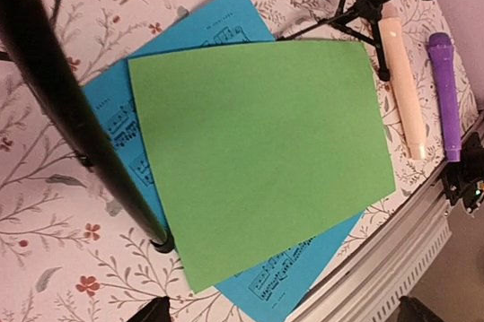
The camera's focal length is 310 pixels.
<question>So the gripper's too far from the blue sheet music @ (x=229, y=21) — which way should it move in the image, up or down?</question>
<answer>up</answer>
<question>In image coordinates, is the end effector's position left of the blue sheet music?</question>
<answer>no</answer>
